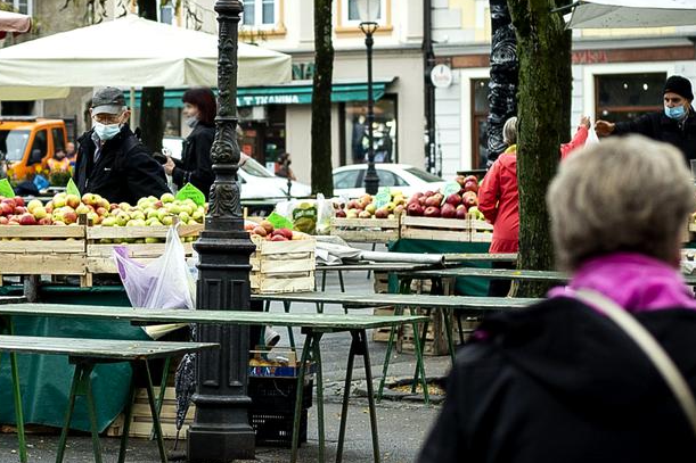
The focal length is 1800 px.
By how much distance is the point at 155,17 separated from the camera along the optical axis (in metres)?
25.4

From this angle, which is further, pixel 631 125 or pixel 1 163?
pixel 1 163

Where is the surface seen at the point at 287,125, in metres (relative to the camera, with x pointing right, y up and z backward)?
(-1.80, 3.16, -53.73)

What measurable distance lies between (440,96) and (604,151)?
155ft

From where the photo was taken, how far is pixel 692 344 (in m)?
2.80

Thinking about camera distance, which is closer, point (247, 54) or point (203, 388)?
point (203, 388)

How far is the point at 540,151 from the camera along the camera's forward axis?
1362 cm

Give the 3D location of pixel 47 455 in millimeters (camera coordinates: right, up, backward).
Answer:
(-1768, -1319, -10540)

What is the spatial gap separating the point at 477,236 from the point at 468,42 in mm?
32774

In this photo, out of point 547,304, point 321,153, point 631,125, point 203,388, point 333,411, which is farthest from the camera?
point 321,153

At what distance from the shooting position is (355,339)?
917 cm

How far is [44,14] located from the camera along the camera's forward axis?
54668 millimetres

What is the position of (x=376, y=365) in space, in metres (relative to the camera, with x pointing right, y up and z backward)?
(0.24, -1.14, -15.29)

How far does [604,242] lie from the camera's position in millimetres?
2909

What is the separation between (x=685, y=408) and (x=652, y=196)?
0.36 meters

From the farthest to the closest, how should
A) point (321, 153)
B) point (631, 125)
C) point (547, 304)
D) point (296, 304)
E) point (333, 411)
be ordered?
point (321, 153)
point (296, 304)
point (631, 125)
point (333, 411)
point (547, 304)

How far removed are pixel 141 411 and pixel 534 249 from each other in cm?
381

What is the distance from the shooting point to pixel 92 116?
1360 cm

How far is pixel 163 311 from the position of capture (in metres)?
9.26

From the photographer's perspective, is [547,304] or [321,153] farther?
[321,153]

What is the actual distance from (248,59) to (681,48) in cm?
3020

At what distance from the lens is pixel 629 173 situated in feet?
9.45

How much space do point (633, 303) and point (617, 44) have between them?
147 ft
